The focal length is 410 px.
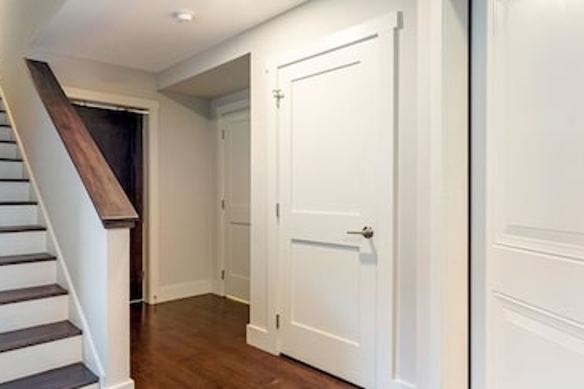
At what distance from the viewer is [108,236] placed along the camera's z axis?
6.18 ft

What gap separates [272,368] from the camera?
103 inches

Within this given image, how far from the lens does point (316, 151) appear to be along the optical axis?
8.61 ft

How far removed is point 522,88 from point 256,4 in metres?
1.65

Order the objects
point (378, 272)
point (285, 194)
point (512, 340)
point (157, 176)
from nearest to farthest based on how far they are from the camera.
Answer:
point (512, 340) → point (378, 272) → point (285, 194) → point (157, 176)

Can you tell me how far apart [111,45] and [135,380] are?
242cm

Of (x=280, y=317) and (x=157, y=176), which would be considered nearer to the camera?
(x=280, y=317)

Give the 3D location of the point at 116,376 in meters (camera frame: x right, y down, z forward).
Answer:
(-0.88, 0.90, 1.93)

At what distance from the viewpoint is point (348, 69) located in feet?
8.06

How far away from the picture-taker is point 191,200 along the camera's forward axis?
4216 mm

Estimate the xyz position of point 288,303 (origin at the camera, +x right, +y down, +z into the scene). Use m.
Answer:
(-0.05, 0.72, 2.82)

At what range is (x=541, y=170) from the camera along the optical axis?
145 cm

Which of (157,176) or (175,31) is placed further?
(157,176)

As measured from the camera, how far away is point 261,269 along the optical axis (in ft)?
9.83

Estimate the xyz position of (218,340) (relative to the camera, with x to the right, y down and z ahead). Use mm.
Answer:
(-571, 1077, 3041)

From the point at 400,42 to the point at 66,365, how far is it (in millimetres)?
2412

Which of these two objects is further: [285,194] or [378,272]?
[285,194]

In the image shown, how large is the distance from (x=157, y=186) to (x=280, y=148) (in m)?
1.69

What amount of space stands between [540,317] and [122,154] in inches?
140

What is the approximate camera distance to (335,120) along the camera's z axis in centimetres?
253

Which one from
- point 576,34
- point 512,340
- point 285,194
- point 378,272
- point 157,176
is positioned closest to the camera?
point 576,34

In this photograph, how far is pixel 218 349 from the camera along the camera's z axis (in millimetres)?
2855

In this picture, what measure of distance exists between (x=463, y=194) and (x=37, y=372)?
214 centimetres
